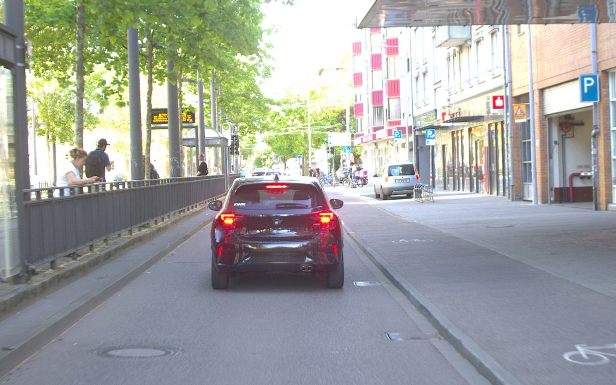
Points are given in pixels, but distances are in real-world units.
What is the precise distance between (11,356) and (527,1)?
15.0 metres

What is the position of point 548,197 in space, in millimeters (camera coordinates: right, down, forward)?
(8226, 186, 41467)

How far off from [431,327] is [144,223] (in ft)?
34.8

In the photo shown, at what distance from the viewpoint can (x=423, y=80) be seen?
74083mm

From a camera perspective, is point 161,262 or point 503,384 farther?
point 161,262

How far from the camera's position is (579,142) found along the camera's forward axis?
1640 inches

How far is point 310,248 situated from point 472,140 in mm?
43910

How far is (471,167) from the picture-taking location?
59.0m

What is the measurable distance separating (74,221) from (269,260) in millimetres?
2631

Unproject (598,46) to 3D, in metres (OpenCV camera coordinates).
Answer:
(8.40, -4.19, 35.00)

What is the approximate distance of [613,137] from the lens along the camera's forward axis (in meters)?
33.8

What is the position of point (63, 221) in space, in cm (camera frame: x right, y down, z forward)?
(-293, 34, 1446)

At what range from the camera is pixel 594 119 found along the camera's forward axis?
41.6 metres

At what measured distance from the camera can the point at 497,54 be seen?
50.4 m

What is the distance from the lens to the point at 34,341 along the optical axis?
10.3 meters

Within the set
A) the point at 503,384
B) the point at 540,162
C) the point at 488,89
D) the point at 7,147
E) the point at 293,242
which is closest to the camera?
the point at 503,384

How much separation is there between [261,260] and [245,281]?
0.57m

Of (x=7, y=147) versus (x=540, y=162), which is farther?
(x=540, y=162)

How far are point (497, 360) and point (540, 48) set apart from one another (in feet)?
108

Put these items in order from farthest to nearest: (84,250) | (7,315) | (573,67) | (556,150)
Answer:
(556,150) > (573,67) > (84,250) > (7,315)

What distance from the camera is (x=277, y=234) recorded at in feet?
47.8

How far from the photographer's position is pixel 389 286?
16.5 m

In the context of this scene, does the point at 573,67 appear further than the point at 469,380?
Yes
